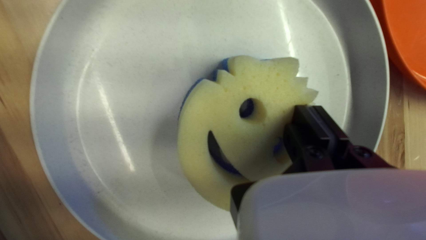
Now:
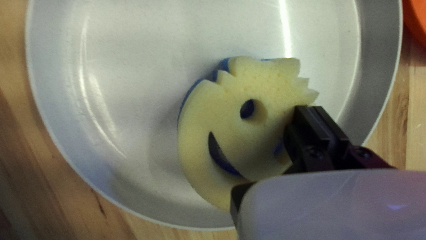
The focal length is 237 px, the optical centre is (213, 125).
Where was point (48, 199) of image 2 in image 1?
out of view
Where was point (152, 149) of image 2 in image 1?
[151, 193]
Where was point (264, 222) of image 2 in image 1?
on the gripper
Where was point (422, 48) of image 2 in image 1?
[415, 84]
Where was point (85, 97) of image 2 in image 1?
[89, 151]
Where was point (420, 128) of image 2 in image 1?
[419, 160]
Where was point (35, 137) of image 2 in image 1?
[44, 187]
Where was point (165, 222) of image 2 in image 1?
out of view
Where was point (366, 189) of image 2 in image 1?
on the gripper
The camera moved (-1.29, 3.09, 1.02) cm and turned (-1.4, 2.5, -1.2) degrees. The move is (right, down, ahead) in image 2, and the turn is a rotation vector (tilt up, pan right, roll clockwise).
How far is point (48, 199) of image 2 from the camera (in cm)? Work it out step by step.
In image 1: out of view, so can't triangulate
Depth ≈ 17.4 cm
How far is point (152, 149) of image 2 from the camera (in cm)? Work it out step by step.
In image 1: (151, 193)
Lens distortion: small
Without the rotation = (151, 193) rotated by (1.4, -2.5, 1.2) degrees = (139, 186)
Disparity in y = 186 - 149 = 37 px
Pixels from centre = 186 - 125 = 61 px
Depth = (focal length · move down - pixels from centre · move ahead) / disparity = (237 · 3.09 - 61 · 1.02) / 37 = (732.33 - 62.22) / 37 = 670.11 / 37 = 18.1 cm
